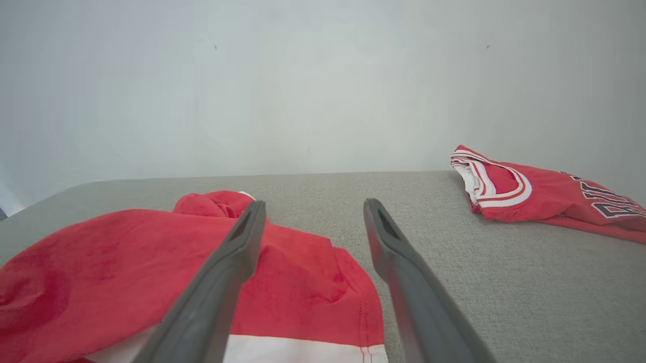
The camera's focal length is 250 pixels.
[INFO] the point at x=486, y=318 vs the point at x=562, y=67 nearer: The point at x=486, y=318.
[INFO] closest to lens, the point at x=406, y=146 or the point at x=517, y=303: The point at x=517, y=303.
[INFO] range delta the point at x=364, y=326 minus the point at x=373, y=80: -14.4 in.
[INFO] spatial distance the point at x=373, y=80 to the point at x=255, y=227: 21.5 in.
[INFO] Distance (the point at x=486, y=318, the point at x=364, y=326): 3.9 in.
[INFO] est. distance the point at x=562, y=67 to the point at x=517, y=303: 22.2 in.
